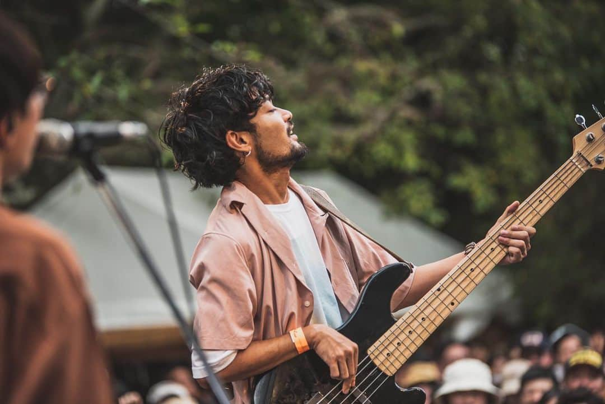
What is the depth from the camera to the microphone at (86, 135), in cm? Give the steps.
Opposite edges: (37, 131), (149, 134)
Real size across the view: about 30.8 cm
Apparent size = sqrt((149 - 37)^2 + (134 - 131)^2) = 112 px
Focal length: about 1770 px
Depth = focal length * real size / apparent size = 1770 * 30.8 / 112 = 486.8 cm
